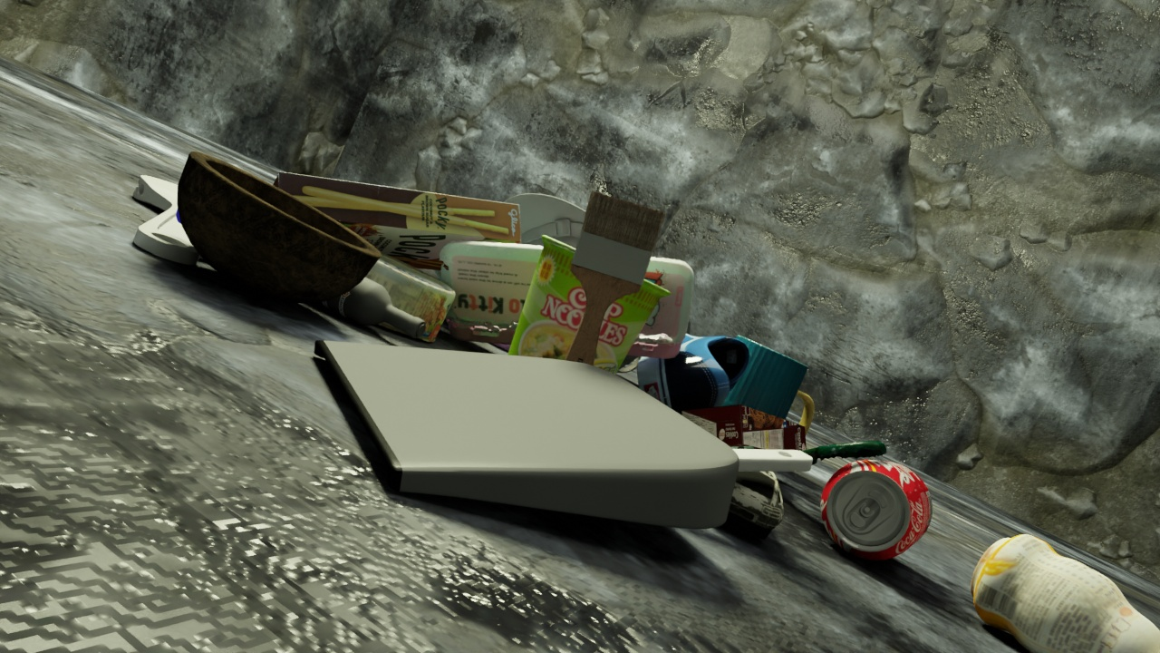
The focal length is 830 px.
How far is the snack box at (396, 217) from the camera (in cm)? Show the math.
Endpoints: (274, 184), (520, 218)
True size ≈ 19.9 cm
Size in pixels = √((520 - 274)² + (218 - 184)²) = 248 px
Distance from the camera = focal length · true size / size in pixels = 830 · 19.9 / 248 = 66.6 cm
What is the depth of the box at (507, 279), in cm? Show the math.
Endpoints: (439, 276), (691, 303)
True size ≈ 20.8 cm
Size in pixels = √((691 - 439)² + (303 - 276)²) = 253 px
Distance from the camera = focal length · true size / size in pixels = 830 · 20.8 / 253 = 68.2 cm
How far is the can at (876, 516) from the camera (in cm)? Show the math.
Endpoints: (820, 508), (931, 508)
True size ≈ 7.6 cm
Size in pixels = 931 - 820 = 111 px
Distance from the camera = focal length · true size / size in pixels = 830 · 7.6 / 111 = 56.8 cm
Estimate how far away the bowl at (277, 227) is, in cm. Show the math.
Endpoints: (179, 178), (362, 280)
True size ≈ 12.6 cm
Size in pixels = √((362 - 179)² + (280 - 178)²) = 210 px
Distance from the camera = focal length · true size / size in pixels = 830 · 12.6 / 210 = 49.8 cm
